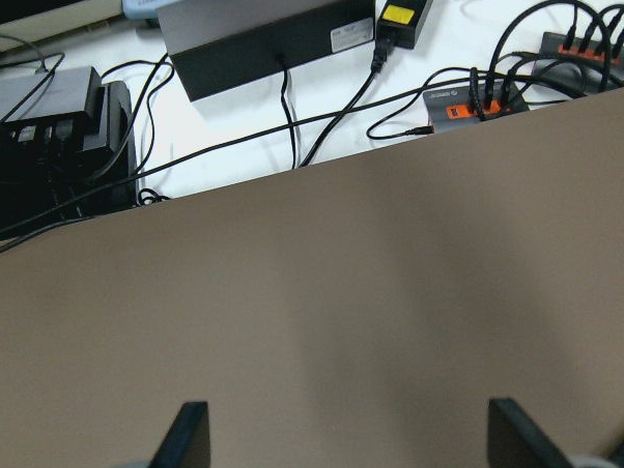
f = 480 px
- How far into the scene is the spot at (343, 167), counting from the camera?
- ~37.3 centimetres.
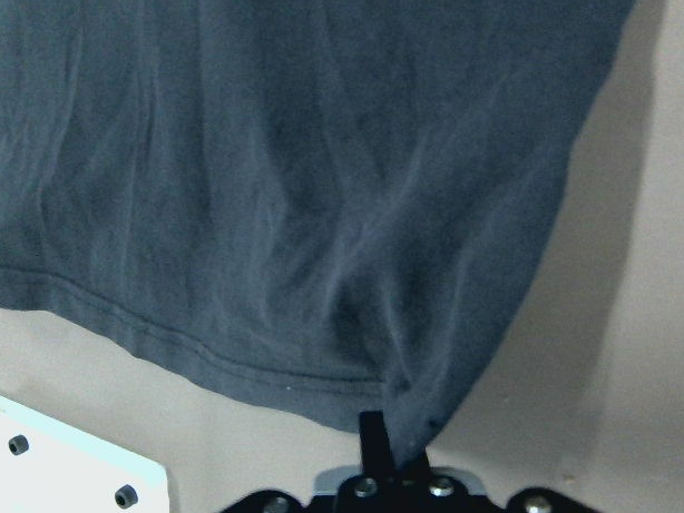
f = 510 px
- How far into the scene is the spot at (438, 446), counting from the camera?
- ~17.1 centimetres.
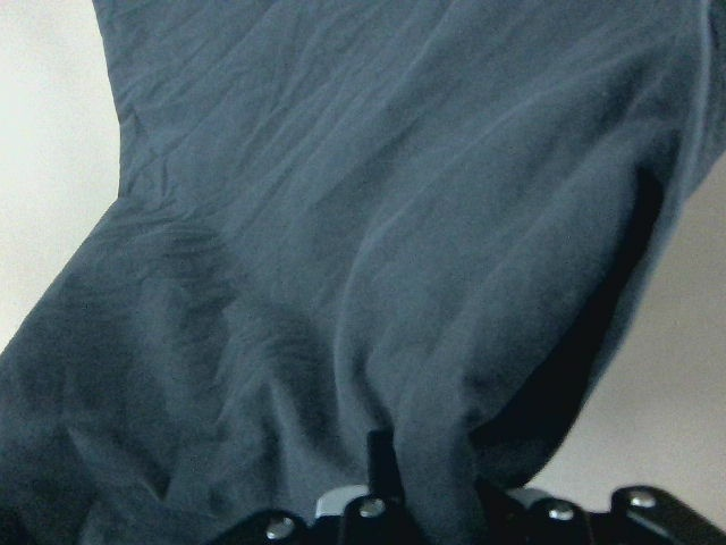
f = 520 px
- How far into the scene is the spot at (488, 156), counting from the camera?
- ~17.3 centimetres.
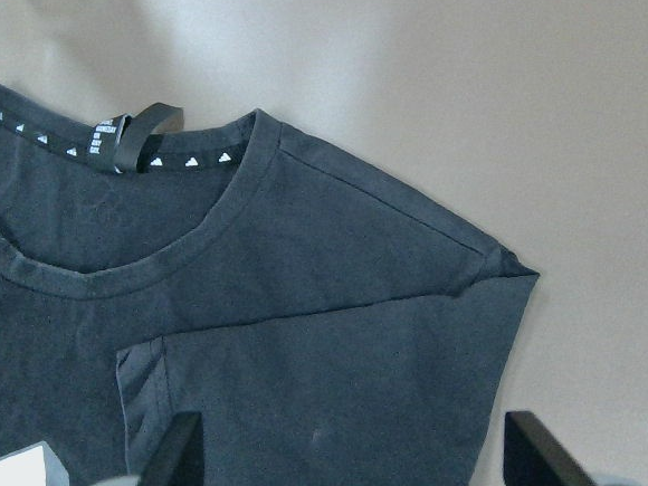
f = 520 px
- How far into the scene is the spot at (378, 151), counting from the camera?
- ~29.7 centimetres.
